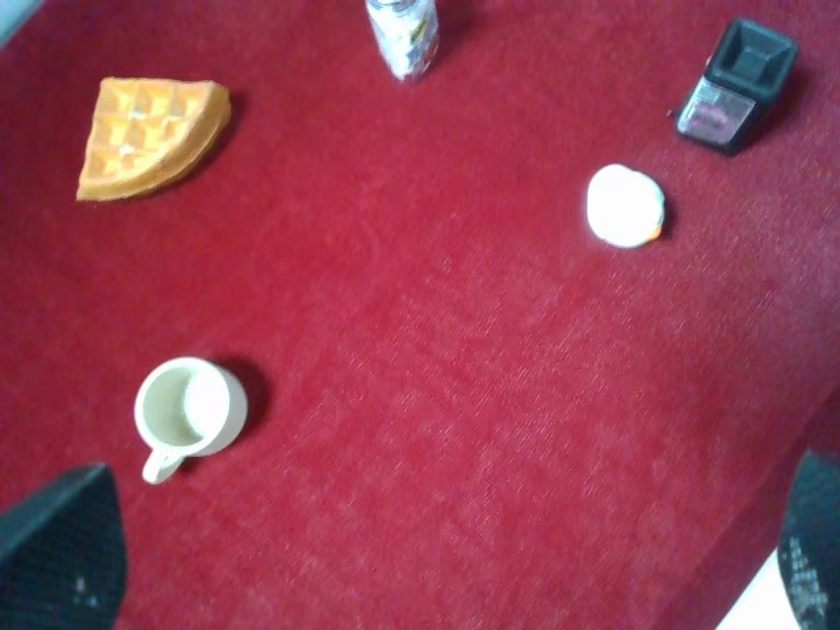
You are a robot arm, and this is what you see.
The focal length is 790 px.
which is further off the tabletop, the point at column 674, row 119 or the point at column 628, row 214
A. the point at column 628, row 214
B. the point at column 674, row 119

A

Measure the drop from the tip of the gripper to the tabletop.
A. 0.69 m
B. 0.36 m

B

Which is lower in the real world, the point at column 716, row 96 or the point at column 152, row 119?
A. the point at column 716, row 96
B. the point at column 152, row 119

B

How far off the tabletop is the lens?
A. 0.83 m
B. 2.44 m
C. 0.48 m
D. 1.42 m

C

